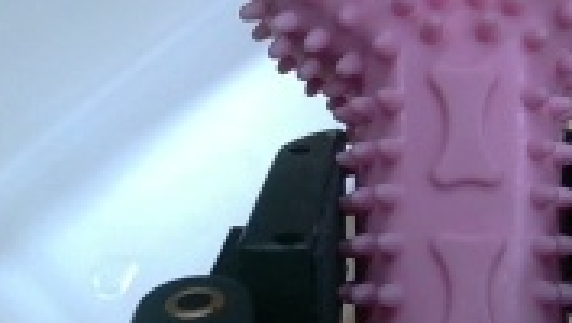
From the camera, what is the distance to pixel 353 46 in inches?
3.19

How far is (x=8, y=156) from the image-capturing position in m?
0.338

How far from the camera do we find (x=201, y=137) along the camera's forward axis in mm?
340

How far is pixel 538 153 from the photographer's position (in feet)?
0.242

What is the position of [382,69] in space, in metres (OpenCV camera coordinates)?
(0.011, -0.010, 0.078)

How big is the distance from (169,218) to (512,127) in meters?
0.265

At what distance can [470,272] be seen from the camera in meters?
0.071

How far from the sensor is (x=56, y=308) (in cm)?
31.3

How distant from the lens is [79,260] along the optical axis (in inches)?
12.67

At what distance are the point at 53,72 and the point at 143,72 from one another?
1.63 inches

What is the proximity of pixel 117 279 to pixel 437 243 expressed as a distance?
262 mm

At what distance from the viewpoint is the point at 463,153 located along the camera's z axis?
7.3 cm

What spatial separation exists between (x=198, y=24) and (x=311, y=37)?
287mm

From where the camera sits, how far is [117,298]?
31.3cm

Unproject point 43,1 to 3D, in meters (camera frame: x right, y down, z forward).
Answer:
(-0.098, -0.066, 0.305)

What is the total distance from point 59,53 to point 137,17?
0.039 metres

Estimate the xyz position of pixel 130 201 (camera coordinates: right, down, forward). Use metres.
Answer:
(-0.068, 0.018, 0.331)
